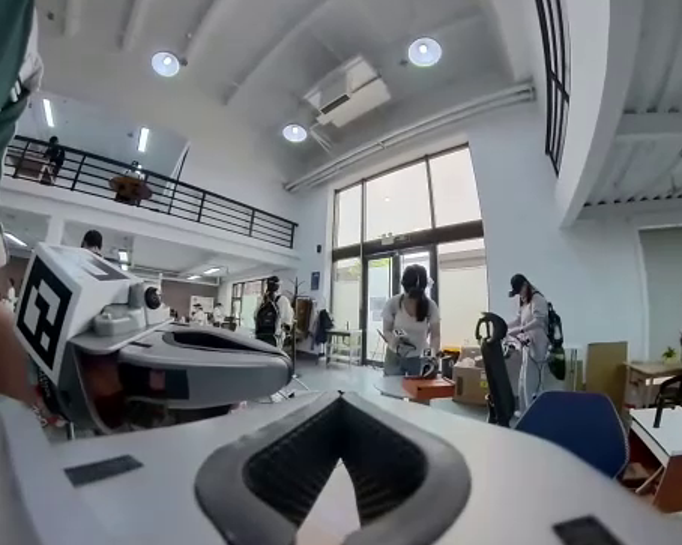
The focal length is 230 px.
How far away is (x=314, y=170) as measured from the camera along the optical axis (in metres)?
4.918

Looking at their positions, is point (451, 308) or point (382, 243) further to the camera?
point (382, 243)

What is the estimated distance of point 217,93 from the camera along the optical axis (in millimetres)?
3679

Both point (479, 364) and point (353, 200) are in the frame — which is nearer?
point (479, 364)

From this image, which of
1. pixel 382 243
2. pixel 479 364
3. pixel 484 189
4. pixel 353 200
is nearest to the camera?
pixel 479 364

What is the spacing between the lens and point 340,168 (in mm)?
4858

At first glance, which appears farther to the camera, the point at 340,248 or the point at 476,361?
the point at 340,248

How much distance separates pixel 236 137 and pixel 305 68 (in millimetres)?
2163

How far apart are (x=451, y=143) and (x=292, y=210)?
389.9cm

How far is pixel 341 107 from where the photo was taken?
12.307 ft

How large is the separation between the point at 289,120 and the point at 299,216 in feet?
7.485

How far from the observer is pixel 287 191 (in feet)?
17.898

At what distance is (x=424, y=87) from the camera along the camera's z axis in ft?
11.559

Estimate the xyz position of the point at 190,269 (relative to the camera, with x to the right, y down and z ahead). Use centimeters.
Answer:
(-413.9, -9.3, 560.1)

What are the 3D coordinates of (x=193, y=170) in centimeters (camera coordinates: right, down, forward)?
(-302.1, -209.1, 396.8)

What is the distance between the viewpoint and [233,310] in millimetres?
5777

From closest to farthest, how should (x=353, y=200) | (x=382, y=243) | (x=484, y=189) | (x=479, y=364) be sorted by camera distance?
(x=479, y=364)
(x=484, y=189)
(x=382, y=243)
(x=353, y=200)

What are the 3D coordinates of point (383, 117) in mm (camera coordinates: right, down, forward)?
(878, -3230, 4174)

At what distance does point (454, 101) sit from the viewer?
3220 millimetres

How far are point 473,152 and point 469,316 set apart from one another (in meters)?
2.813

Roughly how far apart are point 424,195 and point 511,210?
1643 mm

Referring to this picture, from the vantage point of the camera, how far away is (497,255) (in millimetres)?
2984

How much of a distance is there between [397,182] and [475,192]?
164.0 cm
